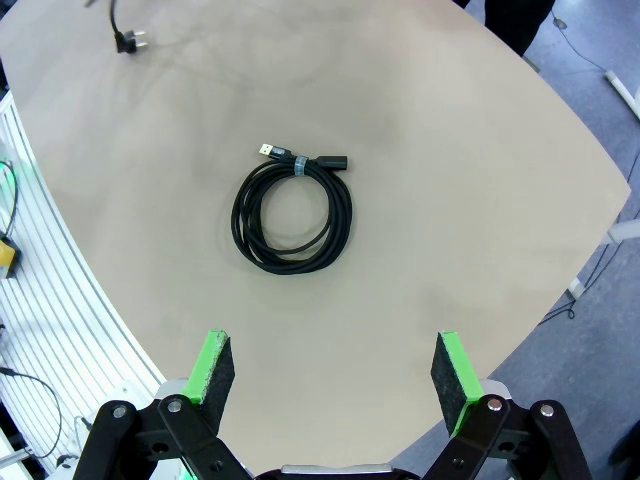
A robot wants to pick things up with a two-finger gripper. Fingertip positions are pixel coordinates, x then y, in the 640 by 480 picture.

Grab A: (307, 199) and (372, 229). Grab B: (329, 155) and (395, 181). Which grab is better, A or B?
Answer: A

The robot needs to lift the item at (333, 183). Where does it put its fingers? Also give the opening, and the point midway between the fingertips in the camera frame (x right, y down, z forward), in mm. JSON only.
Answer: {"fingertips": [[231, 200], [271, 208]], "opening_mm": 47, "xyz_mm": [-77, -48, 385]}

